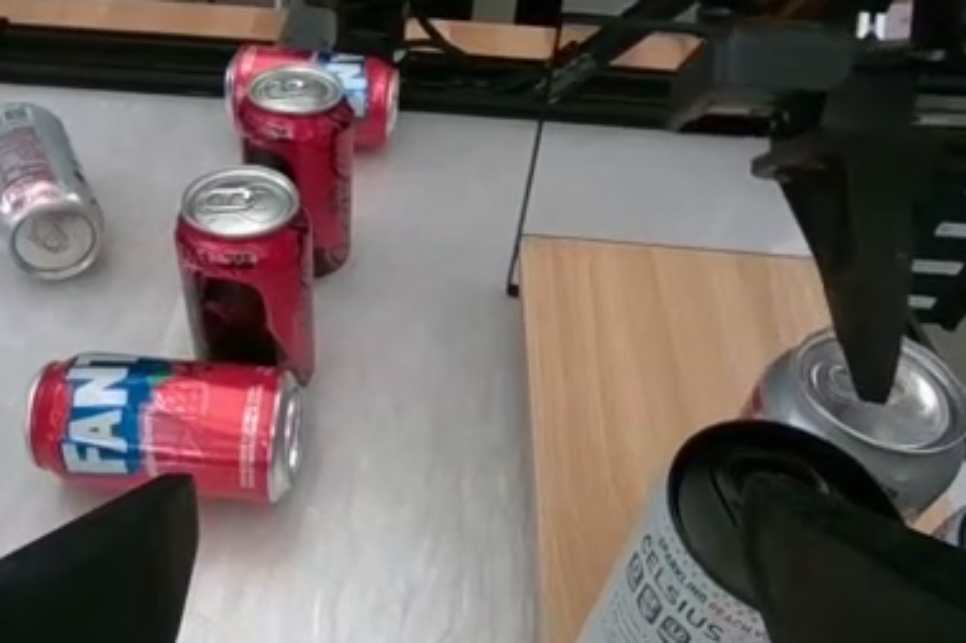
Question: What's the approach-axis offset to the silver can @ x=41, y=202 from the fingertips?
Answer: 0.384 m

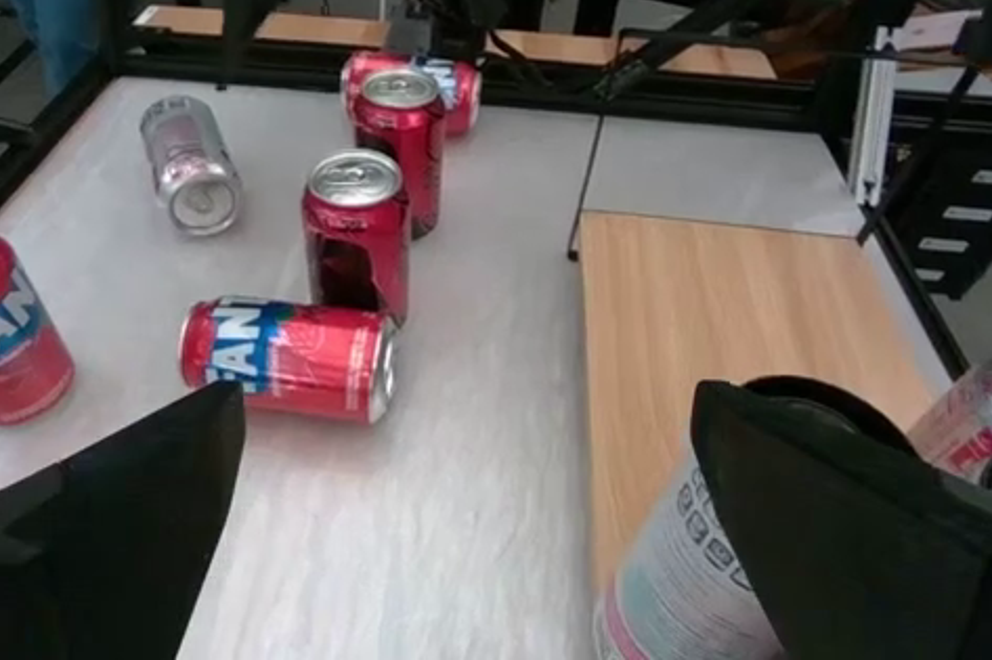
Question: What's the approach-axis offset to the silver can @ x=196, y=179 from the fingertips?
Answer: 0.399 m

